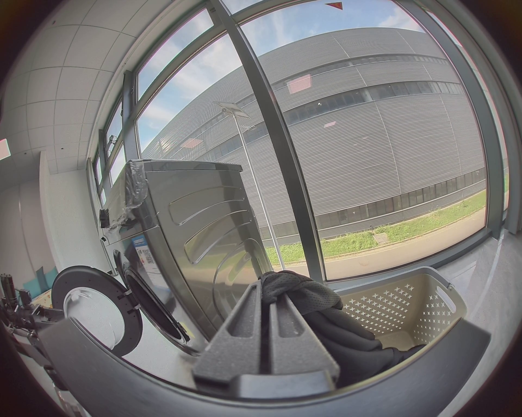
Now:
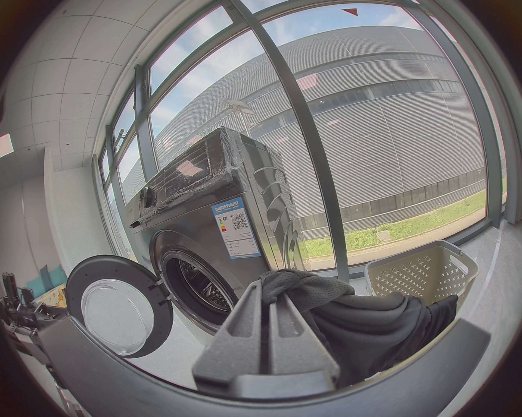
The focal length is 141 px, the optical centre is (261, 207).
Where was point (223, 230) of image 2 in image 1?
[143, 261]
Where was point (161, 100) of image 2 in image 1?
[147, 106]
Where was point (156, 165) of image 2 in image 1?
hidden
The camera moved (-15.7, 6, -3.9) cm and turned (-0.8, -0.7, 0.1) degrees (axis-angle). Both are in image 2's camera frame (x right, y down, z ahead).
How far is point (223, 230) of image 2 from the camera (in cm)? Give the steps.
Same point in image 1: (143, 261)
Lens distortion: too large to triangulate
Depth ≈ 25.7 cm
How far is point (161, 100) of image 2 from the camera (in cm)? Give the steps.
Same point in image 1: (147, 106)
Lens distortion: too large to triangulate
Depth ≈ 115.2 cm
